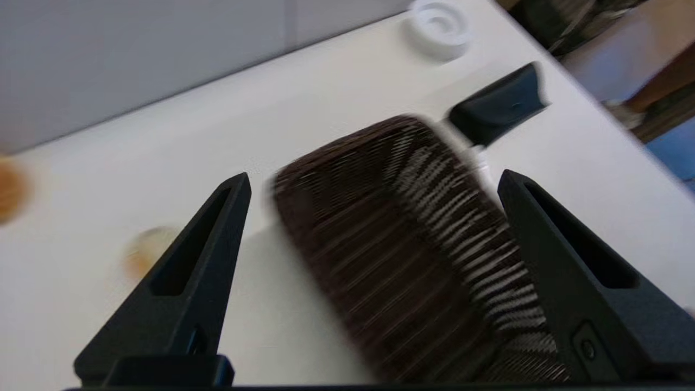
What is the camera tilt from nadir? 27°.
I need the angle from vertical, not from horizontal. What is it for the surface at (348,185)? 10°.
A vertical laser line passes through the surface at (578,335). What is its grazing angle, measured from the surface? 10°.
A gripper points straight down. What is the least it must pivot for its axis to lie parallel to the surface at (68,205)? 90°.
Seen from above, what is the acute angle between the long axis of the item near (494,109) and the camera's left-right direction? 35°.
